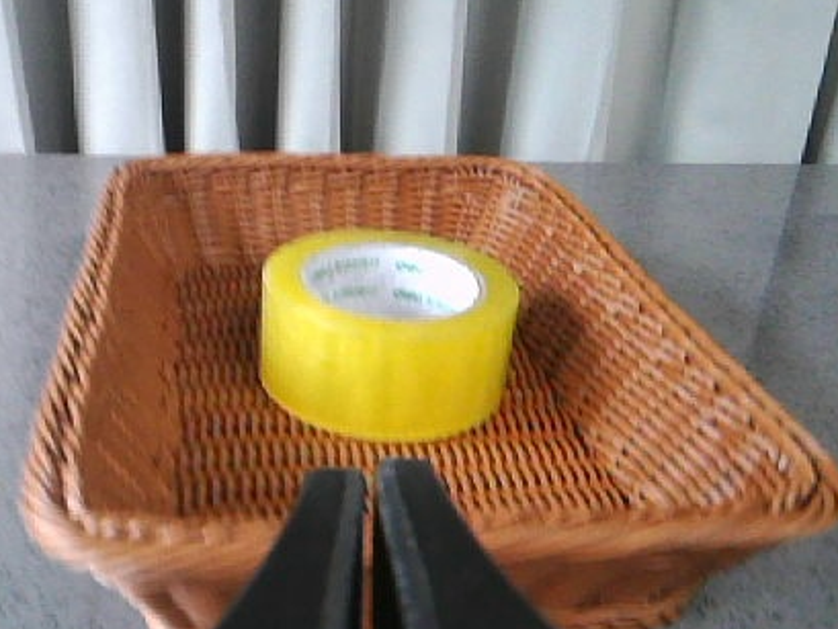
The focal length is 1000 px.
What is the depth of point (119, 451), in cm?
34.0
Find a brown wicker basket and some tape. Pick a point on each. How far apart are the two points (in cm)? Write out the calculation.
Brown wicker basket: pixel (634, 468), depth ~ 38.9 cm
Tape: pixel (388, 324), depth ~ 39.6 cm
Difference in the image plane ~ 11.0 cm
Depth difference = 39.6 - 38.9 = 0.7 cm
Straight-line distance = sqrt(difference in the image plane**2 + depth difference**2) = sqrt(11.0**2 + 0.7**2) = 11.0 cm
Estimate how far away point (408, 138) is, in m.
0.787
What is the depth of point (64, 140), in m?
0.778
